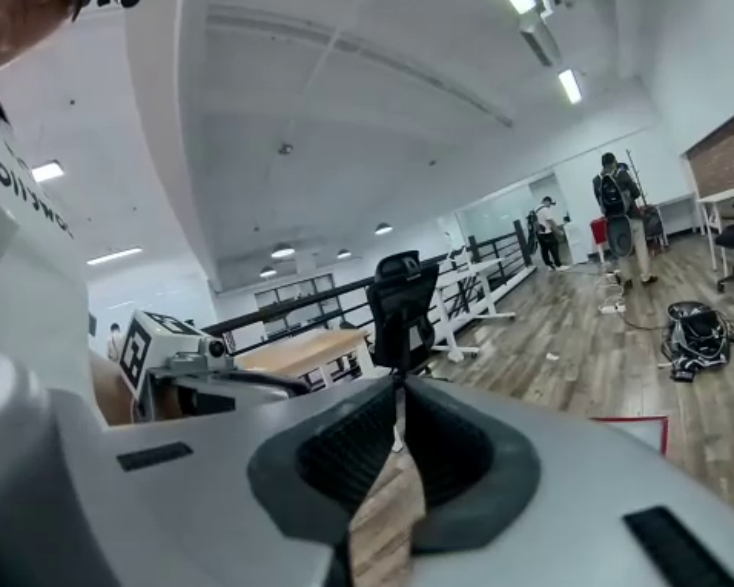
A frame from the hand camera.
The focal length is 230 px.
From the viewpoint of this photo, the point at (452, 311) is 3.16 m away.
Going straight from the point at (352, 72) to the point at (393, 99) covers 0.80 m.
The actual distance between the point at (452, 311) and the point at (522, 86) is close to 3.84 m.
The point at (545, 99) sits 2.60 m from the camera.
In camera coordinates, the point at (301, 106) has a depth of 2.33 m.
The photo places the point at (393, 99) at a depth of 2.53 m.
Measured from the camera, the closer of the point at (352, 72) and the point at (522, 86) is the point at (352, 72).
